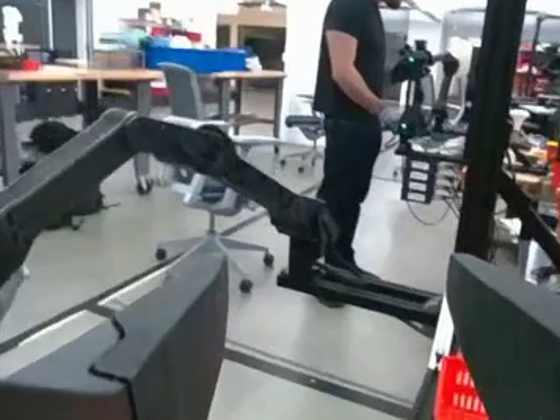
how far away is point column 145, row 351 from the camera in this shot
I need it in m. 0.067 meters
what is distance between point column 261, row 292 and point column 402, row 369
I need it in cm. 85.8 centimeters
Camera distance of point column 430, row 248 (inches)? 130.3 inches
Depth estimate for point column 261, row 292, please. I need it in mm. 2649 millimeters
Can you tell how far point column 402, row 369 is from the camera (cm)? 206.6 centimeters
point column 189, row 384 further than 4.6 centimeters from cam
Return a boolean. true
